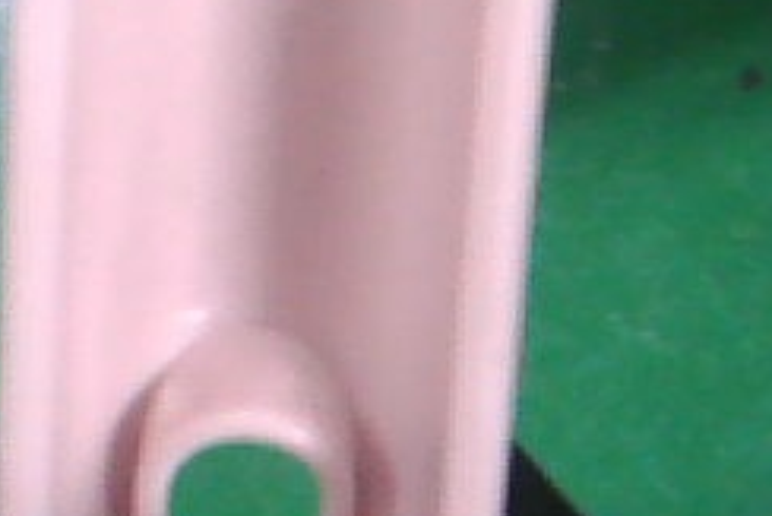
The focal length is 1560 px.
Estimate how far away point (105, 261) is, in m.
0.110
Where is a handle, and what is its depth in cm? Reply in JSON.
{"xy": [270, 55], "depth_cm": 11.6}
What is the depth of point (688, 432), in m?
0.195
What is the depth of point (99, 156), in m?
0.109
